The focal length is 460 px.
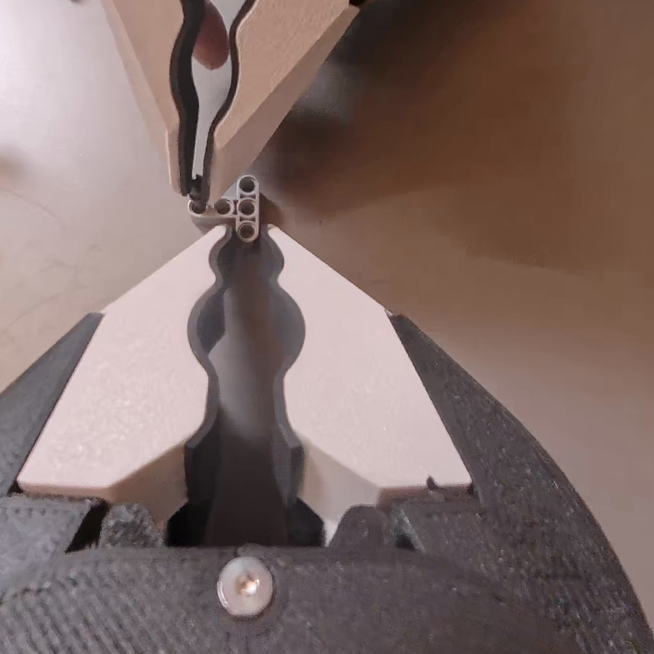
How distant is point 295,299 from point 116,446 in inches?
1.90

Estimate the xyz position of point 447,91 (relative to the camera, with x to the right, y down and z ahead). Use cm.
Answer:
(4.4, -9.0, 17.4)

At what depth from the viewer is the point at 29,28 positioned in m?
0.14

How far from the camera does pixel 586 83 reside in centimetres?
18.5

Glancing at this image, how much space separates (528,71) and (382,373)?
0.516ft

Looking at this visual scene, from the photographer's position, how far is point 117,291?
0.460 feet

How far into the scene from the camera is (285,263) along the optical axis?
0.11 meters

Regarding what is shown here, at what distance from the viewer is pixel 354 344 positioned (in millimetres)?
92

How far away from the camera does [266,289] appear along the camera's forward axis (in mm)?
150

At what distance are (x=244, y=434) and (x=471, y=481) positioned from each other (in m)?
0.09

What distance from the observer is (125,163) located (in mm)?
146

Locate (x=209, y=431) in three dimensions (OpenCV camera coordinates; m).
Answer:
(-0.019, 0.016, 0.073)

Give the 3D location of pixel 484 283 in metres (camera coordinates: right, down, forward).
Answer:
(0.051, -0.016, 0.166)

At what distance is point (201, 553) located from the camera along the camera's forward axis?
5.5 cm

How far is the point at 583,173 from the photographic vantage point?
179mm

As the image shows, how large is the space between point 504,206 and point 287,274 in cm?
10.0

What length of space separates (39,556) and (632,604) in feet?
0.23
